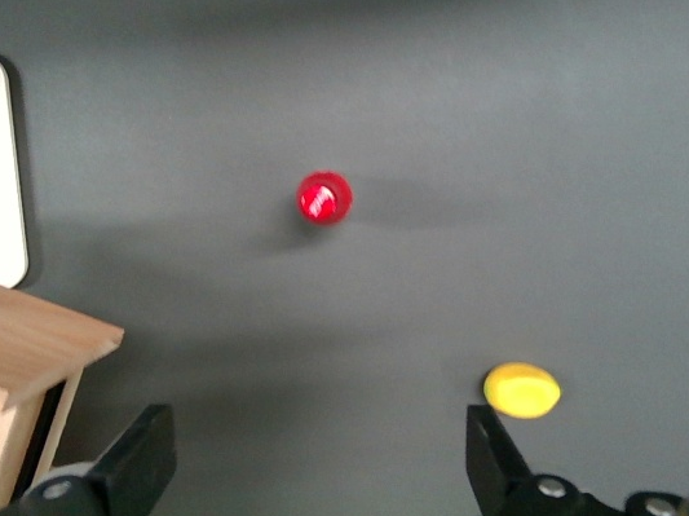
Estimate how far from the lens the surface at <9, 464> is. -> Approximately 343 millimetres.
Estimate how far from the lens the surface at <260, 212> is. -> Approximately 575 millimetres.
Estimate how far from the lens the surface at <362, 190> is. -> Approximately 572 millimetres.
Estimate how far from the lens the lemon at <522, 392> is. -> Approximately 572 millimetres.
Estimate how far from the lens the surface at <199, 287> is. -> Approximately 587 millimetres.
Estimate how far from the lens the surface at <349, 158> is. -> Approximately 566 millimetres.
